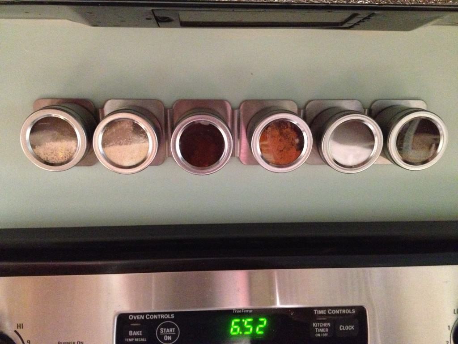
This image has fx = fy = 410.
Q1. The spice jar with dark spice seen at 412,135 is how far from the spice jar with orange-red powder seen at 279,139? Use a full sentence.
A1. From the spice jar with orange-red powder seen at 279,139 to the spice jar with dark spice seen at 412,135 it is 133 mm.

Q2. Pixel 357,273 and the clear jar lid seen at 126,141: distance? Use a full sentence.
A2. The distance from pixel 357,273 to the clear jar lid seen at 126,141 is 270 mm.

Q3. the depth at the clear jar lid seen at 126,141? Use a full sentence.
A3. From where the picture was taken, the clear jar lid seen at 126,141 is about 392 mm away.

